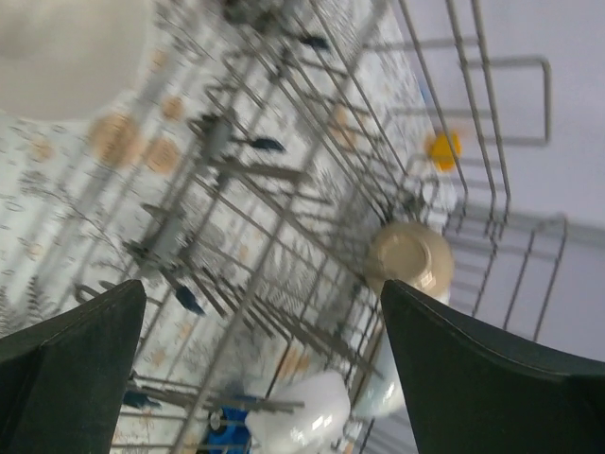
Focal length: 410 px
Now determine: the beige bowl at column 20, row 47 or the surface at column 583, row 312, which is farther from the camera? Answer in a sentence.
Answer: For the beige bowl at column 20, row 47 versus the surface at column 583, row 312, the deeper object is the surface at column 583, row 312.
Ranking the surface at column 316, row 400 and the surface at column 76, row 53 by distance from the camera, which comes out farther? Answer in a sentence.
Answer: As for the surface at column 316, row 400 and the surface at column 76, row 53, the farther away is the surface at column 316, row 400.
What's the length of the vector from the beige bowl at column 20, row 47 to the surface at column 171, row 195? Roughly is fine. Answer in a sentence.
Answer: The vector from the beige bowl at column 20, row 47 to the surface at column 171, row 195 has a length of 0.15 metres.
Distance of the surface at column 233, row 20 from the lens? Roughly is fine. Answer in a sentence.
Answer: The surface at column 233, row 20 has a depth from the camera of 0.34 metres.
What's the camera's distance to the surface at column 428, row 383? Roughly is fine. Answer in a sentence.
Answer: From the viewpoint of this photo, the surface at column 428, row 383 is 0.11 metres away.
